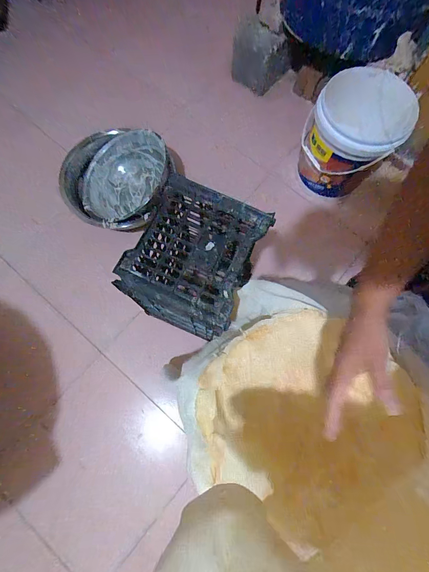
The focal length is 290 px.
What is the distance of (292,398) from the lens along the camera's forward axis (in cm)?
53.0

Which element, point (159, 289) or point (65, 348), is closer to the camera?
point (159, 289)

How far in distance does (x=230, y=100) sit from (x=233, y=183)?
483 millimetres

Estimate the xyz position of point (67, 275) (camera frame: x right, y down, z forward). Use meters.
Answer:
(-0.515, -0.039, 1.001)

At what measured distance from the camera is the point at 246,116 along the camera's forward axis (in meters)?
1.287

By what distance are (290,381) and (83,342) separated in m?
0.785

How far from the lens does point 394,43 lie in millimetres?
1026

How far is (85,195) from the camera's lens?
3.522ft

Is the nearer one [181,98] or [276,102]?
[181,98]

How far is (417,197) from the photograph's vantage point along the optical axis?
3.627ft

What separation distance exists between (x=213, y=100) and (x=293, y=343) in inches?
40.89

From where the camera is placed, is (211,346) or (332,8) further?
(332,8)

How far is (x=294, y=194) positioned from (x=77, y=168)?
127.6 centimetres

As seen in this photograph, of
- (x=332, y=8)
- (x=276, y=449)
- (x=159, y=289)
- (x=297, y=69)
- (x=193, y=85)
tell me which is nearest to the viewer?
(x=276, y=449)

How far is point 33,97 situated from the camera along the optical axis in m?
0.905

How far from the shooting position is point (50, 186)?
0.964 meters

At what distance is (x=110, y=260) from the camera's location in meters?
1.048

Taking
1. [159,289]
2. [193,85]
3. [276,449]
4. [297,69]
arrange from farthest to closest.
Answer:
[297,69], [193,85], [159,289], [276,449]

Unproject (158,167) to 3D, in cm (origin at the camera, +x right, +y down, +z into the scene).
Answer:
(-21.7, -46.1, 110.5)

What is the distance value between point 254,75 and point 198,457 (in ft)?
4.421

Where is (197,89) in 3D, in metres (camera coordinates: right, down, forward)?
(-0.065, -0.745, 1.082)

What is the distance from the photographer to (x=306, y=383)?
0.536m

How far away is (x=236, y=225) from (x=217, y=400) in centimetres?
38.4
